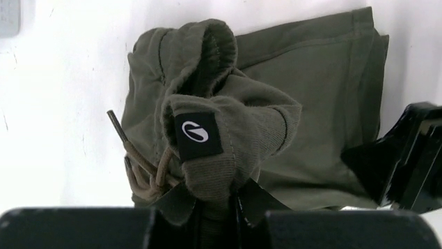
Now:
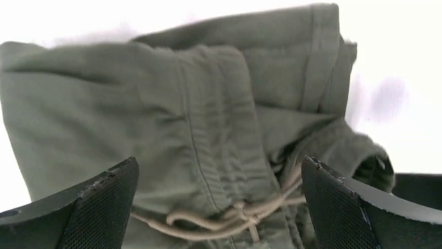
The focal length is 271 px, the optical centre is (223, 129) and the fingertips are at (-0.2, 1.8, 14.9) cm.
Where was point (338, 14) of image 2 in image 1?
[372, 13]
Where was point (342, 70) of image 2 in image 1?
[378, 51]
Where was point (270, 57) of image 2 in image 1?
[324, 44]
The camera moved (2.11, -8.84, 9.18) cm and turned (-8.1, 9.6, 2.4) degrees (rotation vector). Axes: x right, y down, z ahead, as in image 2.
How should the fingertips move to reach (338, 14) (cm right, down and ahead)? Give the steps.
Match in image 1: (372, 13)
Lens distortion: small
Corrected for the turn = (372, 13) rotated by (8.1, -9.6, -2.4) degrees = (320, -30)
Disparity in y = -30 - 14 = -44 px
Pixels from centre = -30 - 129 = -159 px
Depth = (focal length * move down - pixels from centre * move ahead) / disparity = (271 * (-8.84) - (-159) * 9.18) / (-44) = (-2395.64 - (-1459.62)) / (-44) = -936.02 / (-44) = 21.3 cm
Right of the camera = (x - centre x) * depth / focal length = (338 - 223) * 21.3 / 271 = 9.0 cm
Down from the camera = (y - centre y) * depth / focal length = (14 - 129) * 21.3 / 271 = -9.0 cm
From the fingertips = (right, down, depth) - fingertips = (9.0, -9.0, 21.3) - (-0.2, 1.8, 14.9) = (9.2, -10.8, 6.4) cm
If I closed now, would that point be between the fingertips? no
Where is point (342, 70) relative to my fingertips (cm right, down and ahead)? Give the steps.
Match in image 1: (378, 51)
Lens distortion: small
Corrected for the turn = (378, 51) rotated by (8.1, -9.6, -2.4) degrees = (325, 10)
Disparity in y = 10 - 70 = -60 px
Pixels from centre = 10 - 129 = -119 px
Depth = (focal length * move down - pixels from centre * move ahead) / disparity = (271 * (-8.84) - (-119) * 9.18) / (-60) = (-2395.64 - (-1092.42)) / (-60) = -1303.22 / (-60) = 21.7 cm
Right of the camera = (x - centre x) * depth / focal length = (342 - 223) * 21.7 / 271 = 9.5 cm
Down from the camera = (y - centre y) * depth / focal length = (70 - 129) * 21.7 / 271 = -4.7 cm
From the fingertips = (right, down, depth) - fingertips = (9.5, -4.7, 21.7) - (-0.2, 1.8, 14.9) = (9.7, -6.5, 6.8) cm
If I closed now, would that point be between the fingertips? no
